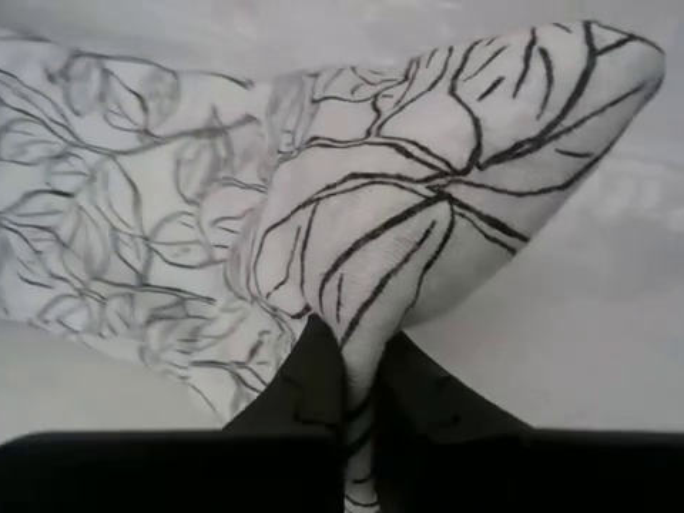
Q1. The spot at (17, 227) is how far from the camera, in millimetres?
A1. 265

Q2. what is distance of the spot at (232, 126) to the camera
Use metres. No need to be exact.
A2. 0.25

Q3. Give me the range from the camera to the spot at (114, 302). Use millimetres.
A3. 247

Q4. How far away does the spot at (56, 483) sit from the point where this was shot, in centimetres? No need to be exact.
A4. 3

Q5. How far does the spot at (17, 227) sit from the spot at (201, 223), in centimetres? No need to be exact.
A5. 13

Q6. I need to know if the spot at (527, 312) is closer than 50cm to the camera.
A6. yes

